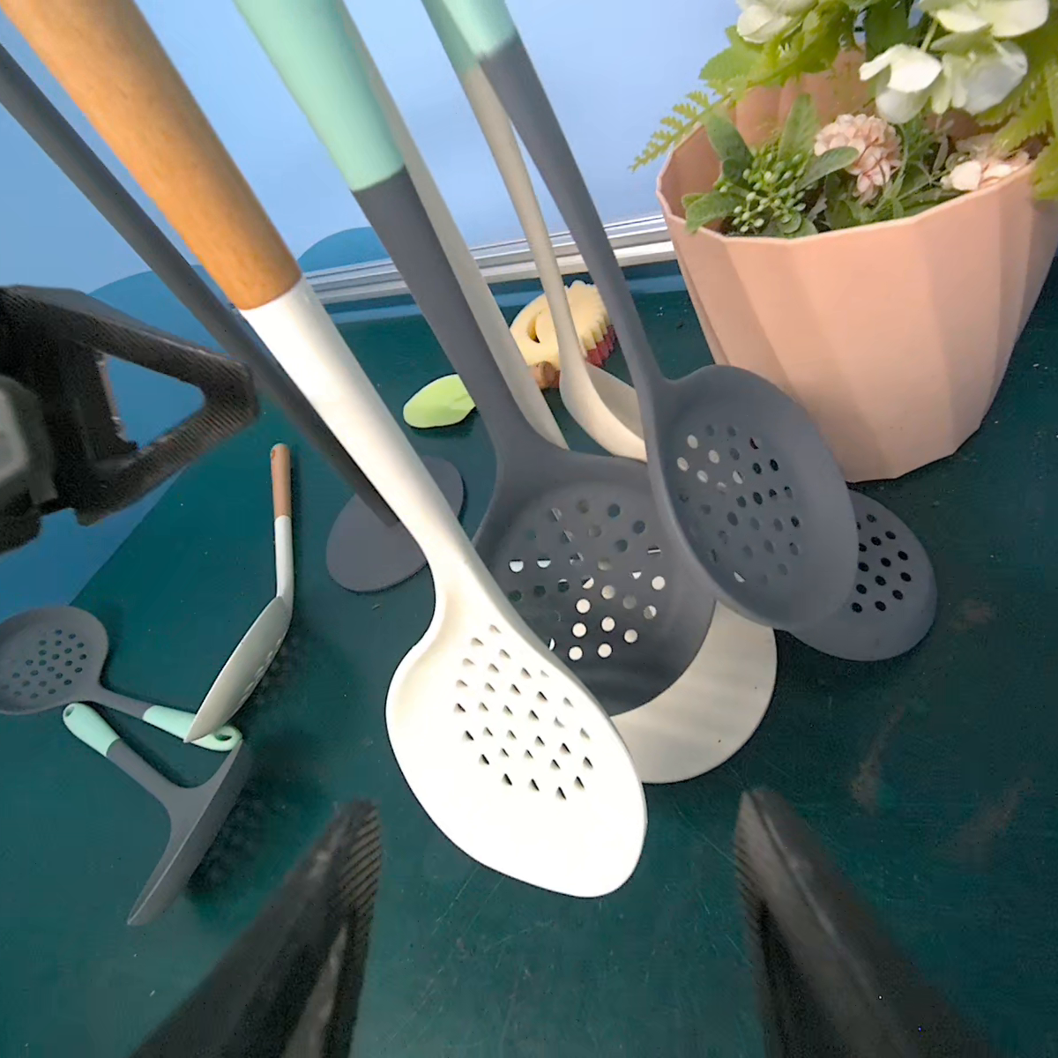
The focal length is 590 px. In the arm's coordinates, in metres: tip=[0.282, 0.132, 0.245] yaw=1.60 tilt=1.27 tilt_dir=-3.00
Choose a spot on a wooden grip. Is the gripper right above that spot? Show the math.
Wooden grip: at (93, 38)
Spot straight below the gripper: (752, 1024)
Gap right in the image ≈ -0.048 m
Gap up in the image ≈ 0.094 m
Image right, in the arm's axes = (cos(yaw), sin(yaw)) = (cos(1.60), sin(1.60)) = (-0.029, 1.000)
Image up, in the arm's axes = (-sin(yaw), cos(yaw)) = (-1.000, -0.029)
Move = gap right * image right + gap up * image up = -0.048 * (-0.029, 1.000) + 0.094 * (-1.000, -0.029) = (-0.093, -0.051) m
New position = tip + move = (0.282, 0.132) + (-0.093, -0.051) = (0.189, 0.081) m
Length of the move = sqrt((-0.093)^2 + (-0.051)^2) = 0.106 m
Lined up (within 0.02 m)? 0.106 >= 0.02, so no
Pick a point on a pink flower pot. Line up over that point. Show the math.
Pink flower pot: at (881, 317)
Spot straight below the gripper: (752, 1024)
Gap right in the image ≈ 0.129 m
Gap up in the image ≈ 0.218 m
Image right, in the arm's axes = (cos(yaw), sin(yaw)) = (cos(1.60), sin(1.60)) = (-0.029, 1.000)
Image up, in the arm's axes = (-sin(yaw), cos(yaw)) = (-1.000, -0.029)
Move = gap right * image right + gap up * image up = 0.129 * (-0.029, 1.000) + 0.218 * (-1.000, -0.029) = (-0.222, 0.123) m
New position = tip + move = (0.282, 0.132) + (-0.222, 0.123) = (0.060, 0.255) m
Length of the move = sqrt((-0.222)^2 + 0.123^2) = 0.254 m
Lined up before the move (within 0.02 m)? 0.254 >= 0.02, so no
